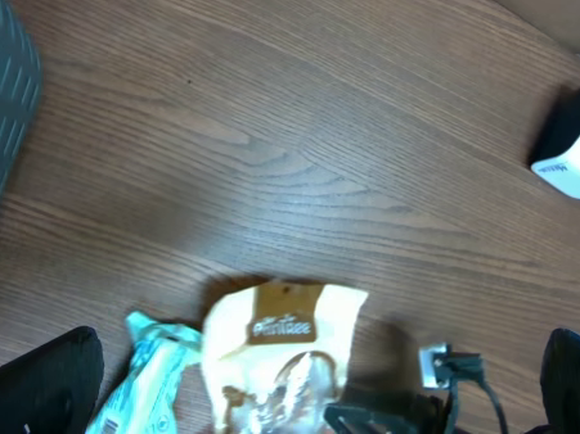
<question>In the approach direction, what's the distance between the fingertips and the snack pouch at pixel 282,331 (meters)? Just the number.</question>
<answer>0.227</answer>
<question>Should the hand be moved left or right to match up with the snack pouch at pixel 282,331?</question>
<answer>left</answer>
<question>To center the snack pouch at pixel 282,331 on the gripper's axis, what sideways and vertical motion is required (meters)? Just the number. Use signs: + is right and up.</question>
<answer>-0.032, -0.207</answer>
